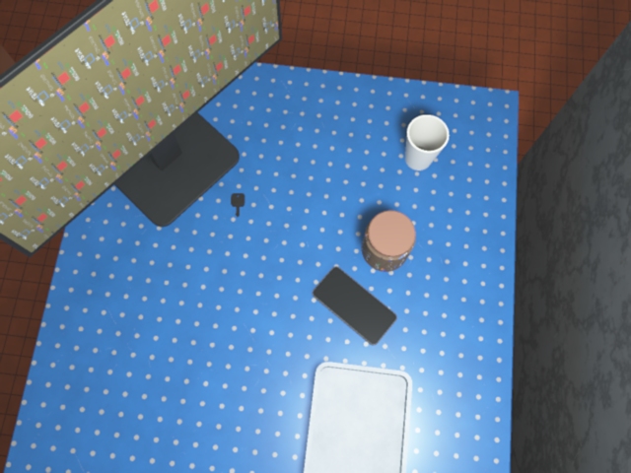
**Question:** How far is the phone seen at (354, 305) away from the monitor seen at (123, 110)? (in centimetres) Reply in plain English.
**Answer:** 52.1 centimetres or so.

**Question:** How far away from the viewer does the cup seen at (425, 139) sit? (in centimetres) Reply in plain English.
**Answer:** About 121.6 centimetres.

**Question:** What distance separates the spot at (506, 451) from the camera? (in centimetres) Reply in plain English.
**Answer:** Depth: 107.6 centimetres.

